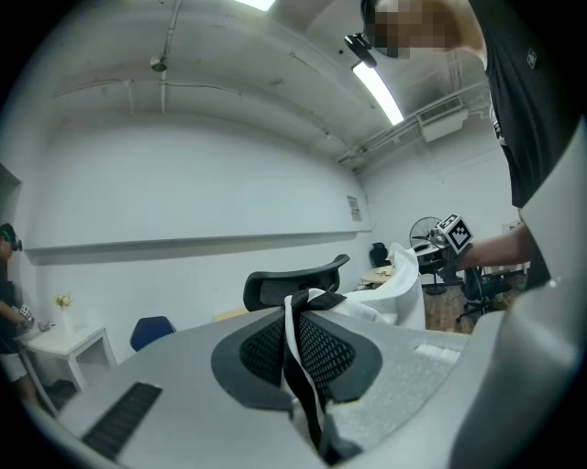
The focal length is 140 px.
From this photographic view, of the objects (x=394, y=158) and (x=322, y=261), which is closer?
(x=322, y=261)

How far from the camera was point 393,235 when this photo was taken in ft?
9.04

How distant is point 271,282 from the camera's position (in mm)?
361

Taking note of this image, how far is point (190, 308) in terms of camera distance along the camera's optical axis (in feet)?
3.45

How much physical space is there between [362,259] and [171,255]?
127.61 inches

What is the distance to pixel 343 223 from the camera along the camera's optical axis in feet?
8.07

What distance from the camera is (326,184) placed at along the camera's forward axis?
7.880ft

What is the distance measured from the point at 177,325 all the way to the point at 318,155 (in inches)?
128.97

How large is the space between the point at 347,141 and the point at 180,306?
3.65 metres

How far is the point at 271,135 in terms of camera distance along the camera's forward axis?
73.65 inches

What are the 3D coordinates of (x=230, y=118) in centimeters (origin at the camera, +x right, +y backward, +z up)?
(-86.0, -149.1, 163.0)

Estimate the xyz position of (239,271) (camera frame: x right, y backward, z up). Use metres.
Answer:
(-0.568, -1.415, -0.391)

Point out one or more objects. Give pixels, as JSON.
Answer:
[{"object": "long lamp", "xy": [378, 80]}]

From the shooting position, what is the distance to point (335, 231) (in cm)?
227.6

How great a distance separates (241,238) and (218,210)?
39.9cm

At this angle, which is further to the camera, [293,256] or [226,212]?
[293,256]

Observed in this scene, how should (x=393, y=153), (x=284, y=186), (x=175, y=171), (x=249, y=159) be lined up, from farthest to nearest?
(x=393, y=153) > (x=284, y=186) > (x=249, y=159) > (x=175, y=171)

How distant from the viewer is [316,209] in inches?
82.58
